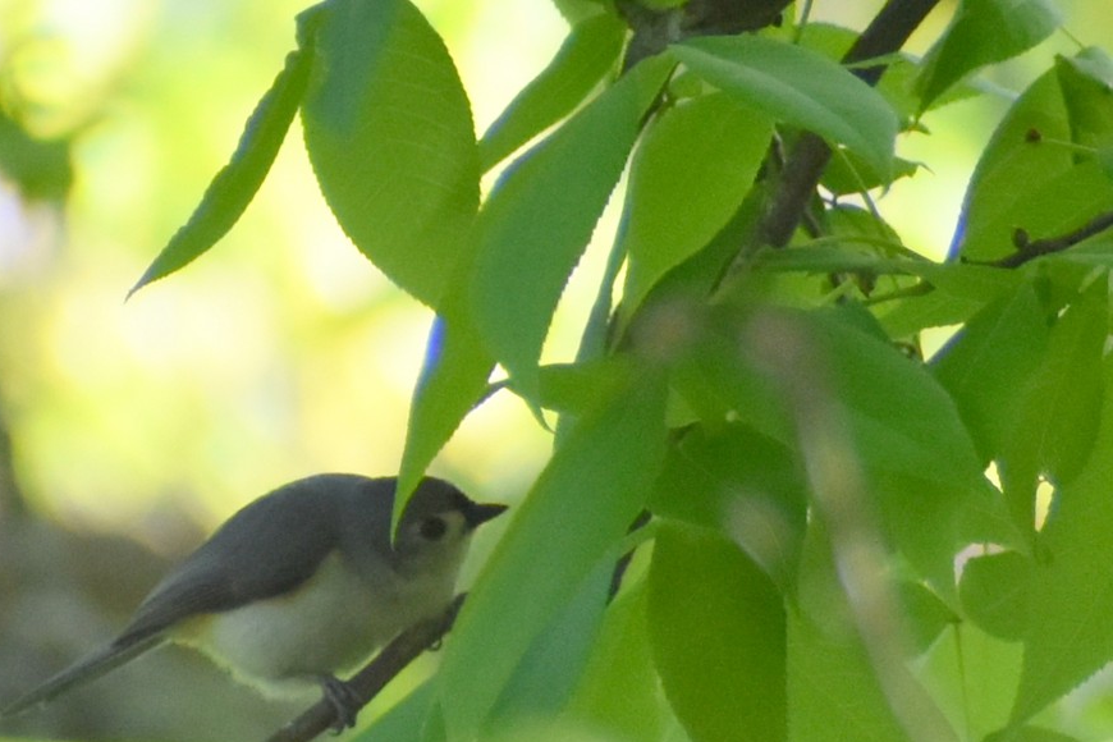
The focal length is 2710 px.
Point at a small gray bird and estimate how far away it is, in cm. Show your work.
Location: (299, 586)
Edges: (0, 714), (502, 507)
Span in pixels = √((502 - 0)² + (714 - 507)²) = 543 px
Actual span ≈ 14.0 cm
Distance from the camera = focal length · actual span / span in pixels = 2710 · 14.0 / 543 = 69.9 cm
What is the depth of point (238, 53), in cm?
79.4
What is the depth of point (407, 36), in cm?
38.3
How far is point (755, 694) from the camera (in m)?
0.382
